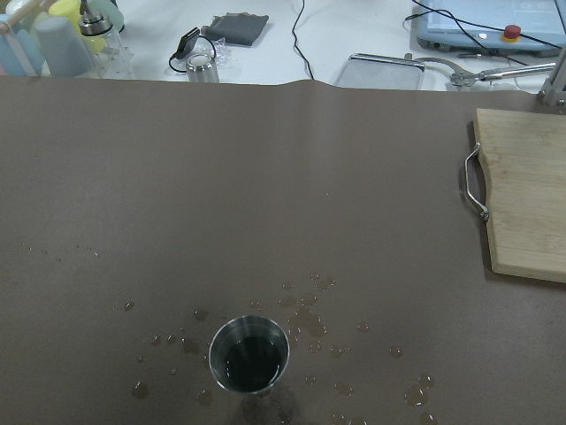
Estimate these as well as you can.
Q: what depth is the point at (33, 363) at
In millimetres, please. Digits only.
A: 364
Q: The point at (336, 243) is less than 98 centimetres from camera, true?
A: yes
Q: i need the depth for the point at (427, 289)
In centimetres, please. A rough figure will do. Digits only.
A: 39
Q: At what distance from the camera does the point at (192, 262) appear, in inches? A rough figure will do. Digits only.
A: 17
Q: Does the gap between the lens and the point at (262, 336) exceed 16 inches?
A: no
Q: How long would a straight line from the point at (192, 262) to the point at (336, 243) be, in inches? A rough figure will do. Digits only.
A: 6
